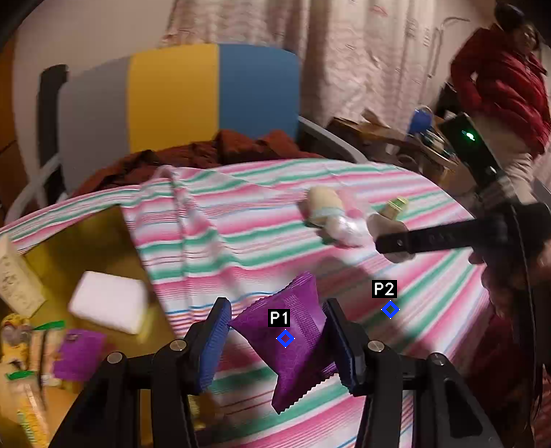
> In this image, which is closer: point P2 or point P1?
point P1
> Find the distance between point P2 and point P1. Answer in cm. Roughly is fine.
20 centimeters
